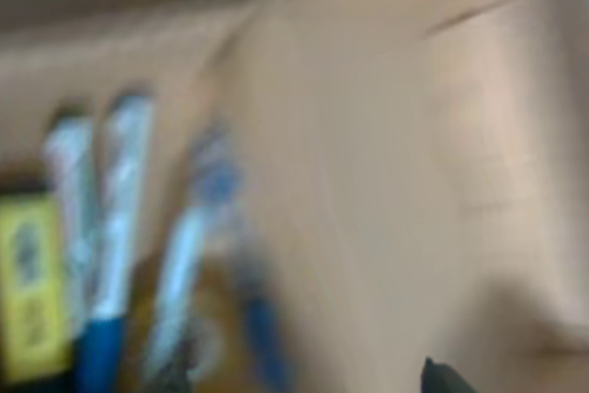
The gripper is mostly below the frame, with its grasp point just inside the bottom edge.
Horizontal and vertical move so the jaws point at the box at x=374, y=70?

right by 27 mm, up by 15 mm

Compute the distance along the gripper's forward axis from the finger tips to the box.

about 168 mm

